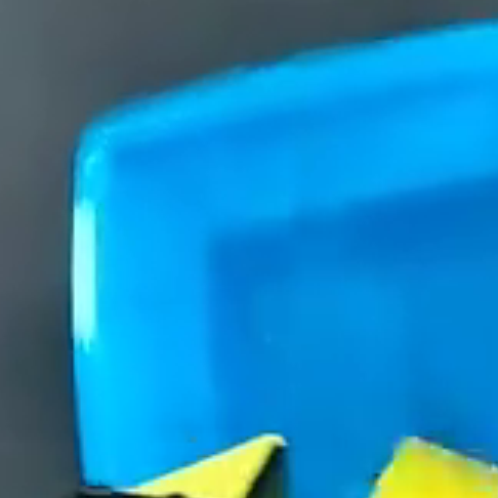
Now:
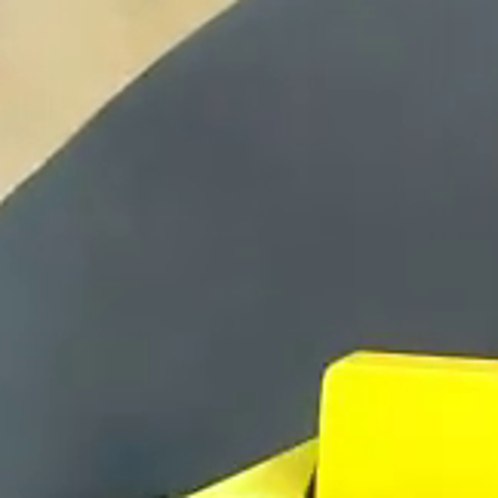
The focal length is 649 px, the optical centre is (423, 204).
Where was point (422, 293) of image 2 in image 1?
out of view
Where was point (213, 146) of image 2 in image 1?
out of view
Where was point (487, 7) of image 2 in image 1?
out of view
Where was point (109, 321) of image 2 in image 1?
out of view
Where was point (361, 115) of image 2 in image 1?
out of view
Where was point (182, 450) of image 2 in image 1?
out of view
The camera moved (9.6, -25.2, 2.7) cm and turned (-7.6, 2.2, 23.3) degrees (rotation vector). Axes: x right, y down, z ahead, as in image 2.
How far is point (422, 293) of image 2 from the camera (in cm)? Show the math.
Same point in image 1: out of view, so can't triangulate
Depth by eye: about 21.0 cm
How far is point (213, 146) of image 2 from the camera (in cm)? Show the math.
Same point in image 1: out of view, so can't triangulate
Depth by eye: about 23.0 cm
